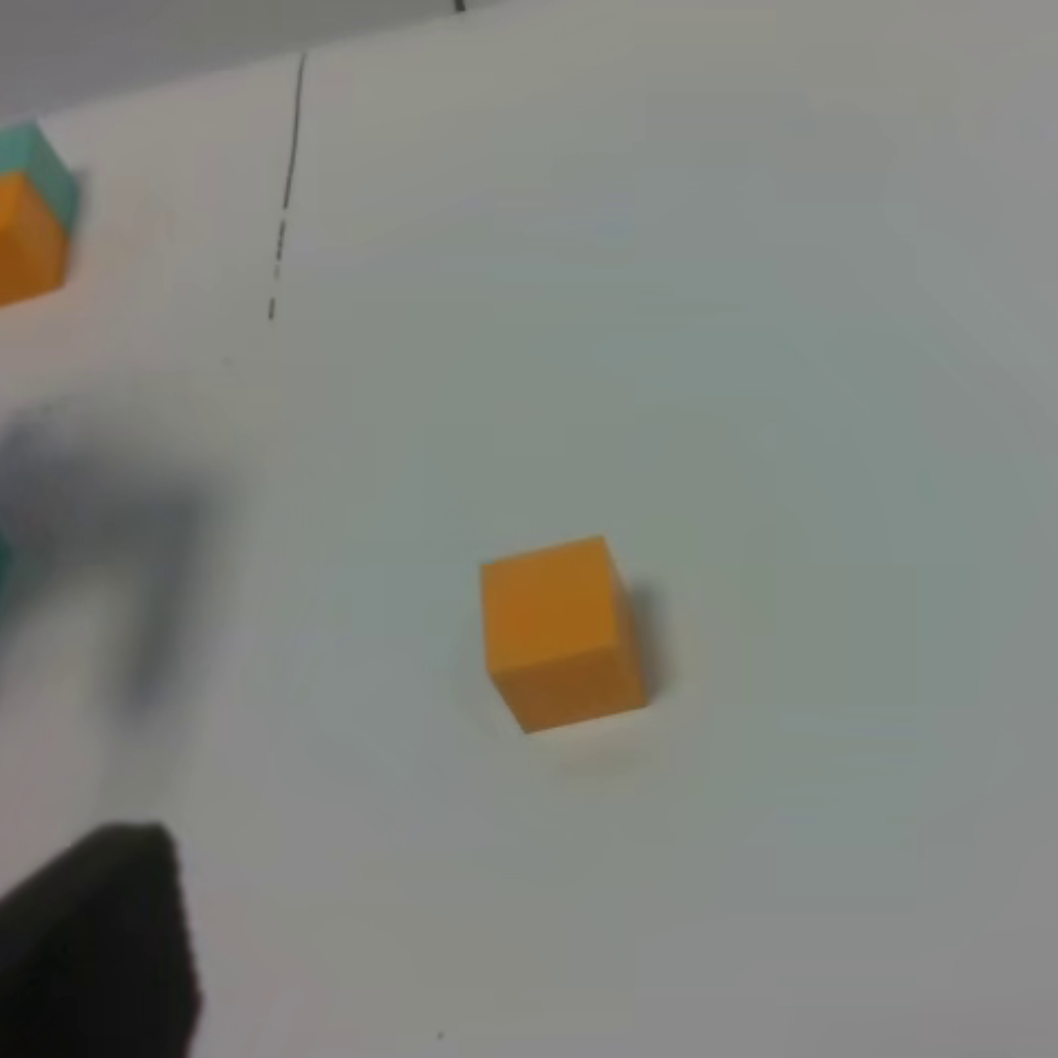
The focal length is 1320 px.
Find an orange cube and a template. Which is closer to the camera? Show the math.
Orange cube: at (560, 635), depth ≈ 38.1 cm
Template: at (1, 217), depth ≈ 59.2 cm
Depths: 38.1 < 59.2
Closer to the camera: orange cube
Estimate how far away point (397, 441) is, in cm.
50.4
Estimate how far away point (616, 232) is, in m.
0.56
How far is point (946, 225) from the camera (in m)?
0.52
